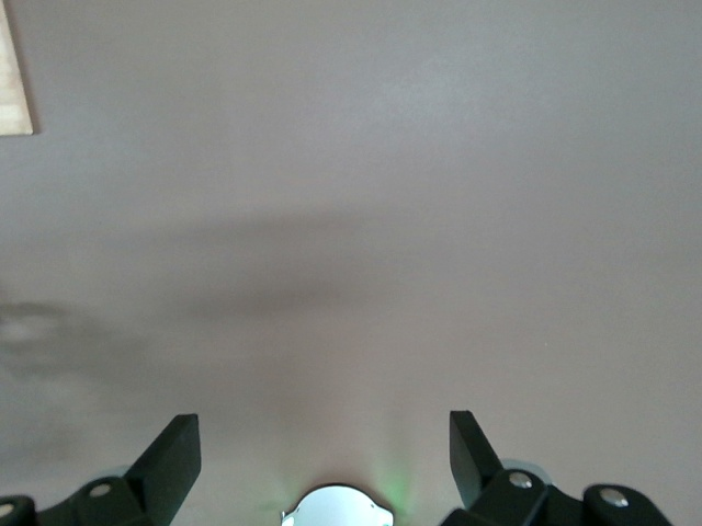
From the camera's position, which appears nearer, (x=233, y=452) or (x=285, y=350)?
(x=285, y=350)

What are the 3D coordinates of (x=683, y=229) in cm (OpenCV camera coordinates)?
(45.3, -4.8, 57.7)

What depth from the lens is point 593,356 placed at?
2.062 ft

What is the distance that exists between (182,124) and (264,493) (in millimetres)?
593

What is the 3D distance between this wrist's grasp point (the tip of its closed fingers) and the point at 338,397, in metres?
0.512

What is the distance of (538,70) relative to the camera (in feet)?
1.738

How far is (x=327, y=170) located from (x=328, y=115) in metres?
0.070

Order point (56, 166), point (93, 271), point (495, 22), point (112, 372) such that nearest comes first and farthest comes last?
point (495, 22), point (56, 166), point (93, 271), point (112, 372)

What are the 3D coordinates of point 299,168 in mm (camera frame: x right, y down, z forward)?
(-72, -129, 567)

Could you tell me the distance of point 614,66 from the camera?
526mm

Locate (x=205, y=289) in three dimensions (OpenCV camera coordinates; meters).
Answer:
(-0.214, 0.036, 0.613)

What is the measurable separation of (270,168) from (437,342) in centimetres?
34.4

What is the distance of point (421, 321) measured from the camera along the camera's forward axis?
620 mm

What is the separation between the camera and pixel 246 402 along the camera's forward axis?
2.165 ft

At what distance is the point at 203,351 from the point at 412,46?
51.5 centimetres

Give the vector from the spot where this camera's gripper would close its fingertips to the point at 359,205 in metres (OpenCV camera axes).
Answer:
(0.018, -0.140, 0.414)

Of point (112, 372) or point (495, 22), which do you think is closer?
point (495, 22)

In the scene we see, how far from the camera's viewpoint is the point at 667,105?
53.7 cm

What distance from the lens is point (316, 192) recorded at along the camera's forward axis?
57.5 centimetres

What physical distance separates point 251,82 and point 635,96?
1.606 ft

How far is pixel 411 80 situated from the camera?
0.535 meters

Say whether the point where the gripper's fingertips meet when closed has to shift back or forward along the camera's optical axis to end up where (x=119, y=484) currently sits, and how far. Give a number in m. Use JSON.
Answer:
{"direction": "back", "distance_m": 0.057}

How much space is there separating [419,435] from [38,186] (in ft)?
2.177

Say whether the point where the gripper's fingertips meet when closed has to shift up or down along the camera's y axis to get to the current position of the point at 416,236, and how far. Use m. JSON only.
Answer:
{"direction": "up", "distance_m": 0.099}

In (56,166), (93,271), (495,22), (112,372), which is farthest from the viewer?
(112,372)

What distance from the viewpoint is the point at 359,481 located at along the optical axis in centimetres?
69.5
